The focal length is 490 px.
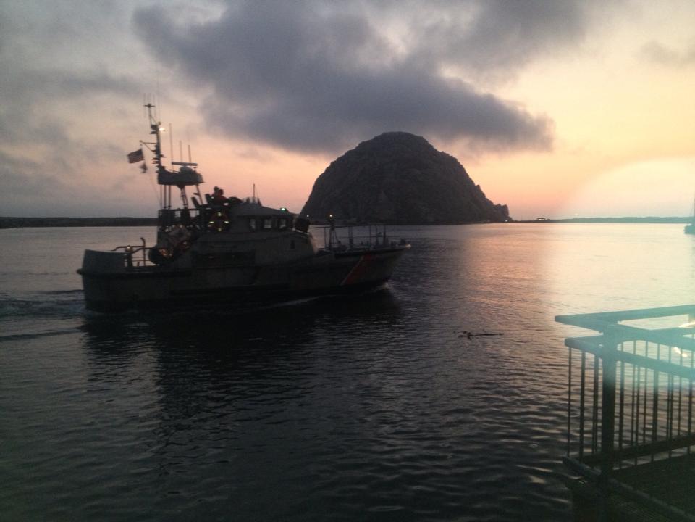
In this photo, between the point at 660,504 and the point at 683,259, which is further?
the point at 683,259

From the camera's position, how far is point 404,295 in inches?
1612

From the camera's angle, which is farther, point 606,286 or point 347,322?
point 606,286

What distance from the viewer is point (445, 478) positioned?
10.8m

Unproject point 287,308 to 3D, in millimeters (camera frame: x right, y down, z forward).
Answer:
(-4186, 3323, 34062)

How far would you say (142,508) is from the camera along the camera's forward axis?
9844mm

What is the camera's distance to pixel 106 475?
11133mm

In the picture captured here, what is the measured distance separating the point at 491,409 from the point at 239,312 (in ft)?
70.2

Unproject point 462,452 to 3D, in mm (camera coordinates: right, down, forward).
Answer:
(2818, 4703, 11938)

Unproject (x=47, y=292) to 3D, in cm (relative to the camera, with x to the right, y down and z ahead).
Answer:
(-2692, 282, 4359)

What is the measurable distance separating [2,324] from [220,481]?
85.7ft

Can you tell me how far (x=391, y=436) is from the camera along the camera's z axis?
12961mm

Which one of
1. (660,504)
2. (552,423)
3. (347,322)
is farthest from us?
(347,322)

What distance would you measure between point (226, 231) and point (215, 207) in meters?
1.73

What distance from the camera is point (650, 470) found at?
710cm

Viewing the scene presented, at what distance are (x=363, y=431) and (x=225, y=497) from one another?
4.46m

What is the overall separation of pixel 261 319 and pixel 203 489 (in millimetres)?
20568

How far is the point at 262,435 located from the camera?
13.3 metres

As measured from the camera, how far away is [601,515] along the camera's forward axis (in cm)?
634

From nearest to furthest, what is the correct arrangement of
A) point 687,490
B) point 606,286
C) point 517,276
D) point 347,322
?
1. point 687,490
2. point 347,322
3. point 606,286
4. point 517,276

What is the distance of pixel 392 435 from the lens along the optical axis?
13062mm

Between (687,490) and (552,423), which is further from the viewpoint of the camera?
(552,423)

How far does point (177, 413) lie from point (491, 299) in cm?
2980
